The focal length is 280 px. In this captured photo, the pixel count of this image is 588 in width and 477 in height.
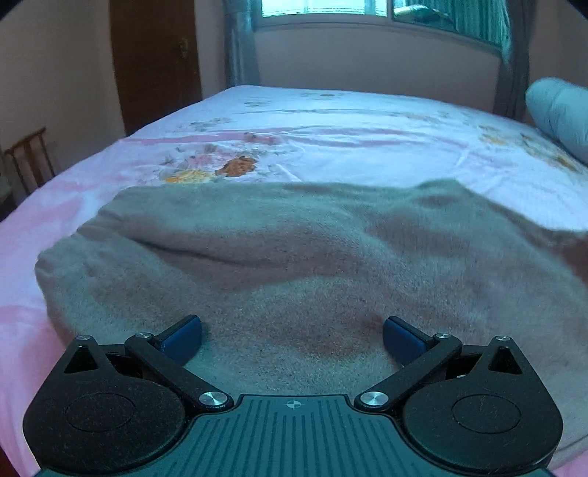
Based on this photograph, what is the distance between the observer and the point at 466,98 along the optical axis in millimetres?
1253

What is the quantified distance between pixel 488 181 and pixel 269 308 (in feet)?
1.143

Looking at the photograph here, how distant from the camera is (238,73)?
1321 millimetres

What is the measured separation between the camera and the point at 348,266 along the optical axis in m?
0.168

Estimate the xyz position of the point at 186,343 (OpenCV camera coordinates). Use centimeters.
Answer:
(-4.9, 4.0, 11.4)

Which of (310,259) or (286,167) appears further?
(286,167)

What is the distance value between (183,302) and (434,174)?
324mm

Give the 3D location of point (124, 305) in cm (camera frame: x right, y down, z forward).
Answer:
(-10.3, 3.1, 14.3)

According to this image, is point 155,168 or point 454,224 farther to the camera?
point 155,168

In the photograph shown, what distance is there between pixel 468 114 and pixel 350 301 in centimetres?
99.2

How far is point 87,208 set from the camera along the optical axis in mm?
280

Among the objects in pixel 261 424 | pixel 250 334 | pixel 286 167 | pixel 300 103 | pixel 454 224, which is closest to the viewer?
pixel 261 424

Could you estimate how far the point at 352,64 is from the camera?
130.2cm

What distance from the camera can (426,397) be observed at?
5.8 cm

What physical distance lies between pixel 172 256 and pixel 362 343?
13.2cm

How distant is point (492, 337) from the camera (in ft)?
0.403

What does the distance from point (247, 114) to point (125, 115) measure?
183.2 cm

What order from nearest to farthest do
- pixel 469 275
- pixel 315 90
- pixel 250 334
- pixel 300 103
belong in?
pixel 250 334 < pixel 469 275 < pixel 300 103 < pixel 315 90

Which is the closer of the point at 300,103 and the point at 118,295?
the point at 118,295

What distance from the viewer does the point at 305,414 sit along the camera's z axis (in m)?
0.057

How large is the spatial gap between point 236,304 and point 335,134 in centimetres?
38.9

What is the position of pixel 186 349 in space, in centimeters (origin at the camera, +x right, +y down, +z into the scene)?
(-4.9, 4.3, 11.3)

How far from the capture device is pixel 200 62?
141.0 cm
